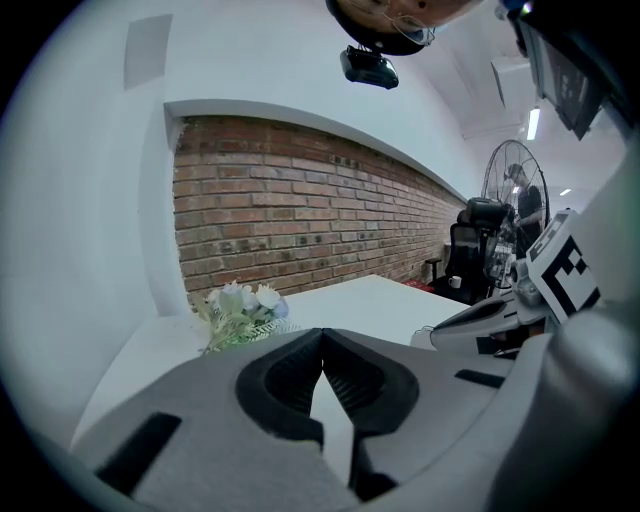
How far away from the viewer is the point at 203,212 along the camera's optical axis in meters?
0.471

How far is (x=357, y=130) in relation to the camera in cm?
59.2

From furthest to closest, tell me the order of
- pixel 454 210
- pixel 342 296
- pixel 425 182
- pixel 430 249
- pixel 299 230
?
pixel 454 210 → pixel 430 249 → pixel 425 182 → pixel 299 230 → pixel 342 296

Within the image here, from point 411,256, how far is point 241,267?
1259 mm

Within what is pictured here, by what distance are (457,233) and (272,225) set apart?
1796 mm

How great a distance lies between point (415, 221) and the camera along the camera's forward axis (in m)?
1.163

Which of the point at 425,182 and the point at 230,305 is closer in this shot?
the point at 230,305

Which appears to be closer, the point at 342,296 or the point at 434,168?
the point at 342,296

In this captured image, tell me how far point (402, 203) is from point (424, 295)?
0.874 m

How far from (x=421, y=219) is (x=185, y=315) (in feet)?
5.432

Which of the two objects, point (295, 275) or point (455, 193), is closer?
point (295, 275)

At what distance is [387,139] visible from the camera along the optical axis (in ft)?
2.265

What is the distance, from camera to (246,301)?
21.0 centimetres

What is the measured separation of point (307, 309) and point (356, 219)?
0.609m

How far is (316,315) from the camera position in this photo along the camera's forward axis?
0.355m

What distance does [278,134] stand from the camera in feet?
1.832

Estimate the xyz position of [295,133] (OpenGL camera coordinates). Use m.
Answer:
(-0.116, 0.567, -0.594)

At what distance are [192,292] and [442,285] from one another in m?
1.756

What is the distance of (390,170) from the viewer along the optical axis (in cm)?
94.0

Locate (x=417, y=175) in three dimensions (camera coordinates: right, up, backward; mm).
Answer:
(881, 710, -1136)

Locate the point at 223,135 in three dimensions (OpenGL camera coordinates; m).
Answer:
(-0.389, 0.478, -0.452)

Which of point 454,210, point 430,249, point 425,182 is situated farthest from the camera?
point 454,210

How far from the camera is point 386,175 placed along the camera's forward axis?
92.2 centimetres
